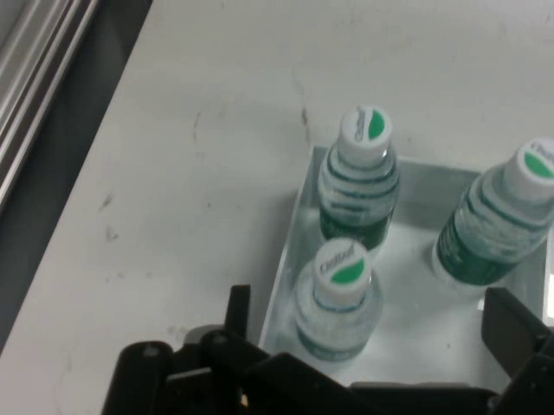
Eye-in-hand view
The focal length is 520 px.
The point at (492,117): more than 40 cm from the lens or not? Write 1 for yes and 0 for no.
1
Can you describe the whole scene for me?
Three clear plastic bottles with white and green caps sit in a pale, open-topped tray on a slightly scuffed whitish surface. Parts of a black gripper reach in from the bottom of the view. At the upper left, a dark strip and a silvery metallic edge run alongside the surface.
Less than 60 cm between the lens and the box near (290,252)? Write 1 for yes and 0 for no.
1
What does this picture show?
A black robotic gripper is positioned near a pale open tray holding three small clear bottles with white caps on a light-coloured surface.
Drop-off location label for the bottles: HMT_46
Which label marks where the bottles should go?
HMT_46
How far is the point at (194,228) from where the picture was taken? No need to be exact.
About 52 cm
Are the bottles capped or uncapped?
They are capped.
